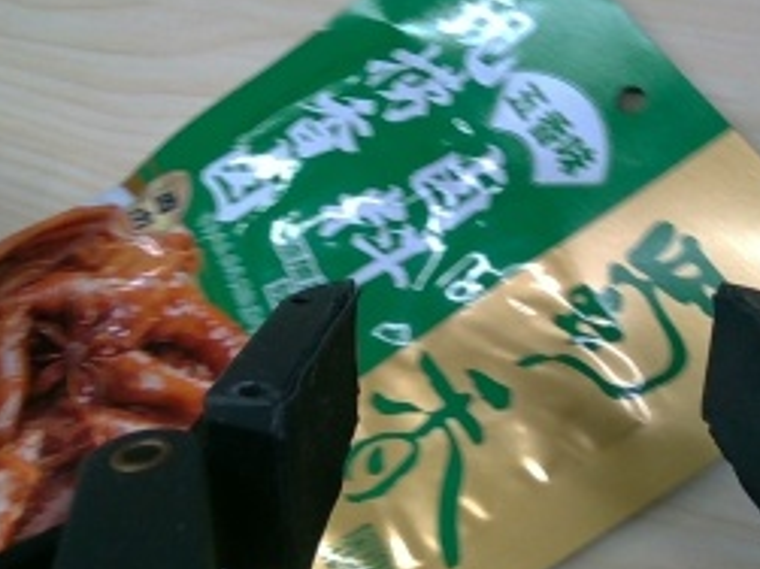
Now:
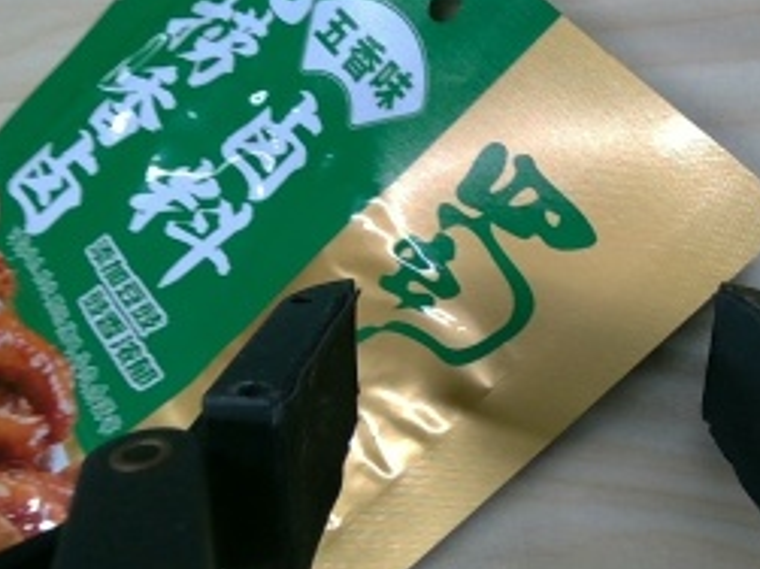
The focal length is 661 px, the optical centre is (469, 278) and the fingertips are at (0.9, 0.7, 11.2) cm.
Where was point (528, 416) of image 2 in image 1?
[672, 450]
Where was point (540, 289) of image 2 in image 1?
[694, 347]
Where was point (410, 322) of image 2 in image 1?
[578, 357]
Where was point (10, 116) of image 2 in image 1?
[202, 112]
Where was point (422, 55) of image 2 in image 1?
[605, 137]
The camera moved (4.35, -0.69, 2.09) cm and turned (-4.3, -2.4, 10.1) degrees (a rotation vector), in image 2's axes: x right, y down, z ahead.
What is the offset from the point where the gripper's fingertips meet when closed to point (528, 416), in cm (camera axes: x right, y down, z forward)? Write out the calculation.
Match in image 1: (672, 450)
Lens distortion: small
Without the rotation = (672, 450) rotated by (4.3, 2.4, -10.1) degrees = (722, 360)
Disparity in x = 722 - 528 = 194 px
Pixels from centre = 722 - 469 = 253 px
Depth = (focal length × move right - pixels from centre × move ahead) / disparity = (661 × 4.35 - 253 × 2.09) / 194 = (2875.35 - 528.77) / 194 = 2346.58 / 194 = 12.1 cm
Right of the camera = (x - centre x) × depth / focal length = (528 - 469) × 12.1 / 661 = 1.1 cm
Down from the camera = (y - centre y) × depth / focal length = (416 - 278) × 12.1 / 661 = 2.5 cm
From the fingertips = (right, down, depth) - fingertips = (1.1, 2.5, 12.1) - (0.9, 0.7, 11.2) = (0.2, 1.8, 0.9) cm
Would the fingertips close on that exact spot? no
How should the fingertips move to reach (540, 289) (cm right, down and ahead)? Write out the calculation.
Match in image 1: (694, 347)
Lens distortion: small
Without the rotation = (694, 347) rotated by (4.3, 2.4, -10.1) degrees = (729, 255)
Disparity in x = 729 - 540 = 189 px
Pixels from centre = 729 - 469 = 260 px
Depth = (focal length × move right - pixels from centre × move ahead) / disparity = (661 × 4.35 - 260 × 2.09) / 189 = (2875.35 - 543.4) / 189 = 2331.95 / 189 = 12.3 cm
Right of the camera = (x - centre x) × depth / focal length = (540 - 469) × 12.3 / 661 = 1.3 cm
Down from the camera = (y - centre y) × depth / focal length = (289 - 278) × 12.3 / 661 = 0.2 cm
From the fingertips = (right, down, depth) - fingertips = (1.3, 0.2, 12.3) - (0.9, 0.7, 11.2) = (0.4, -0.5, 1.1) cm
Would the fingertips close on that exact spot? maybe
